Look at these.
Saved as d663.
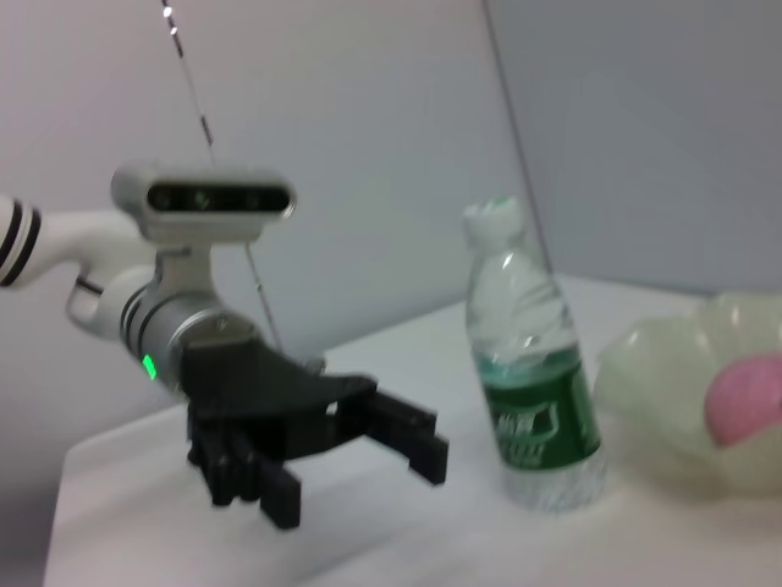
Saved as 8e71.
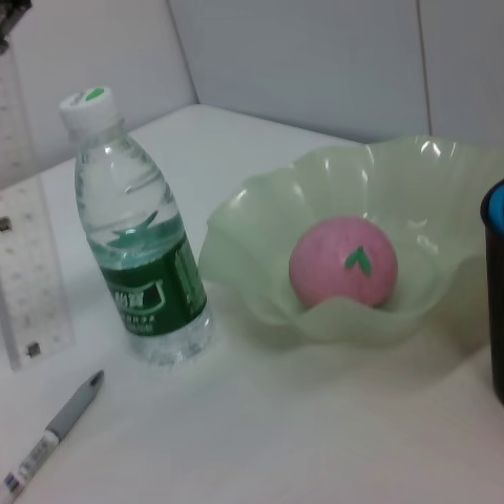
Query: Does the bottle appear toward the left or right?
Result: Left
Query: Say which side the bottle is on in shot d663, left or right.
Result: Right
